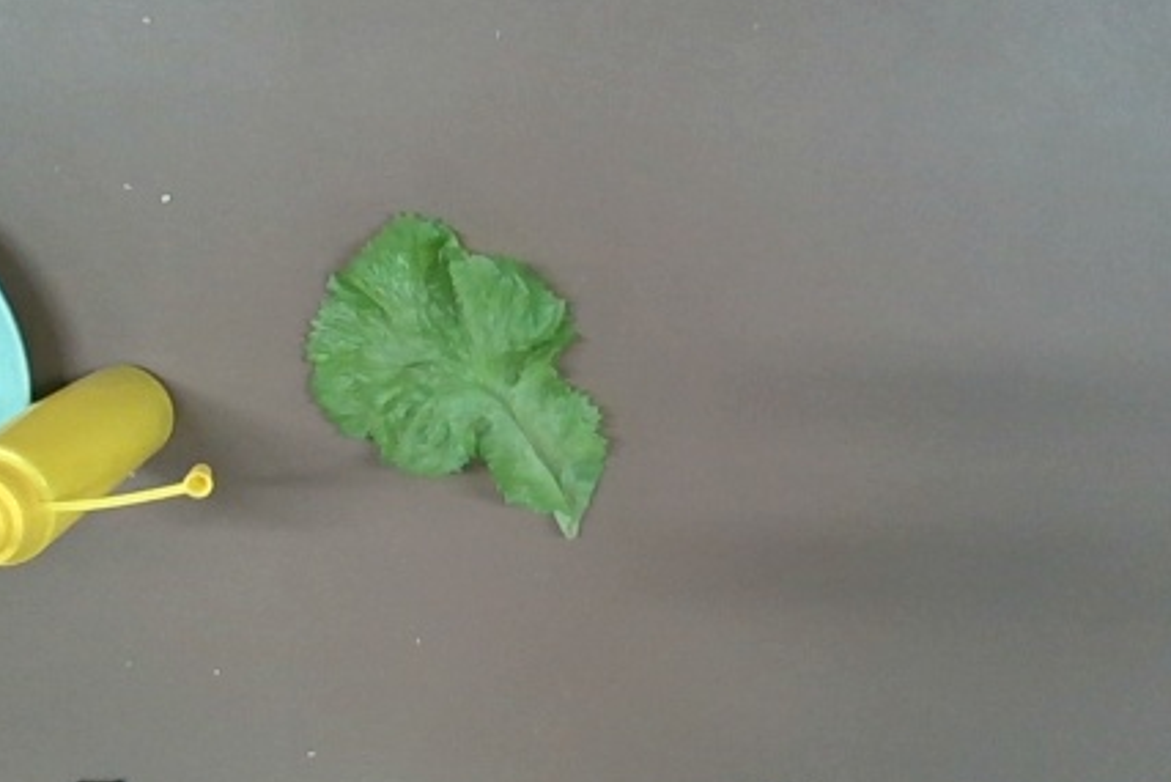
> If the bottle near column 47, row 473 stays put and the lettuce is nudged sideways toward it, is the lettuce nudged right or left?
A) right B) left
B) left
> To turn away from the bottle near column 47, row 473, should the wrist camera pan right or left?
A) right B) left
A) right
